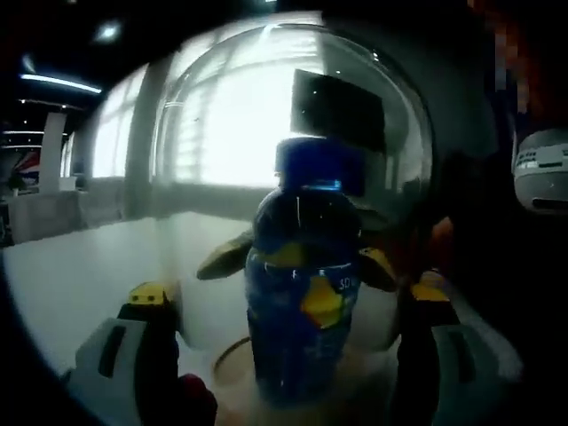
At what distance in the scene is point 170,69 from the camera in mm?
1491

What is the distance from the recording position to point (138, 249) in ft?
1.358

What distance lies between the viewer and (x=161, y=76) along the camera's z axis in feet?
4.911

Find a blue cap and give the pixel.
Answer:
(317, 166)

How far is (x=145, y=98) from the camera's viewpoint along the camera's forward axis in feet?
4.842

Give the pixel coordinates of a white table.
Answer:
(71, 276)

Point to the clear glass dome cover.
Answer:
(222, 133)

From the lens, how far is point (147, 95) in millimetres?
1485

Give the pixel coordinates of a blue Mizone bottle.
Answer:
(303, 301)

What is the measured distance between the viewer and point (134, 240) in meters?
0.473
